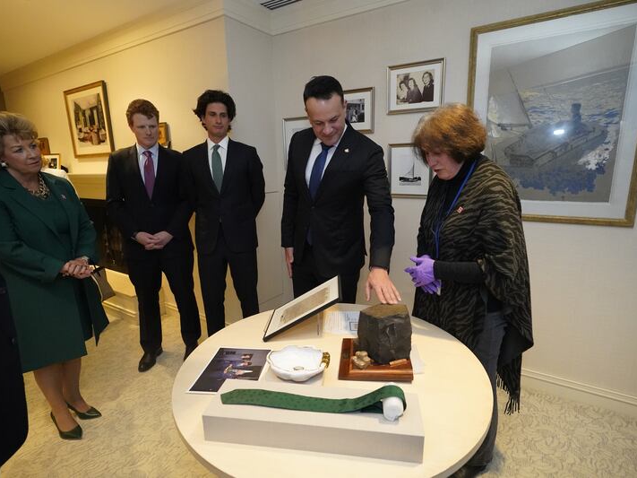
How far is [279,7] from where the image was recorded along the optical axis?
267cm

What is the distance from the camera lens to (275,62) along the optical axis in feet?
9.41

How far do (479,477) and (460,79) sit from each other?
214cm

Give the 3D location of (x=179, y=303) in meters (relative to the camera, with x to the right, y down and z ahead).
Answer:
(-0.97, 0.45, 2.46)

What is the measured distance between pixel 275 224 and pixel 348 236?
1342 millimetres

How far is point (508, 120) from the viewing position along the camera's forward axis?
2.02m

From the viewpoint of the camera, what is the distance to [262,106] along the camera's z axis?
2.84 m

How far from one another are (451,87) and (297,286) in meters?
1.55

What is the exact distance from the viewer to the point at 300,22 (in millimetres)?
2646

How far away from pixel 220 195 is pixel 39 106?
3.44m

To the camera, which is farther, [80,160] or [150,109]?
[80,160]

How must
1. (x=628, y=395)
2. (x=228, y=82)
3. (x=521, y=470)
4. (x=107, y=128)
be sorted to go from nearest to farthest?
(x=521, y=470)
(x=628, y=395)
(x=228, y=82)
(x=107, y=128)

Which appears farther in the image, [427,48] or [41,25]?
[41,25]

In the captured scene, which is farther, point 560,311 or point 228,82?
point 228,82

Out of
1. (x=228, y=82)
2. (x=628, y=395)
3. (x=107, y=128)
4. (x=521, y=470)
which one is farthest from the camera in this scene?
(x=107, y=128)

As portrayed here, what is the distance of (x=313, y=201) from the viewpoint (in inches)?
71.0

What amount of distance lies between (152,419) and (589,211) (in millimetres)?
2719

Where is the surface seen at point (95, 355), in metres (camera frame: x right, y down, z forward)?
(-1.74, 0.91, 2.75)

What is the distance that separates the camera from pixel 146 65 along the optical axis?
2935mm

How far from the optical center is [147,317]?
8.19ft

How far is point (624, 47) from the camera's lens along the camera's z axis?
1.69 meters

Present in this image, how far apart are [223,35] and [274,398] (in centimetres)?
250

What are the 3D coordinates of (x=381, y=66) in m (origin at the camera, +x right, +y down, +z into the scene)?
(0.43, -1.19, 2.39)
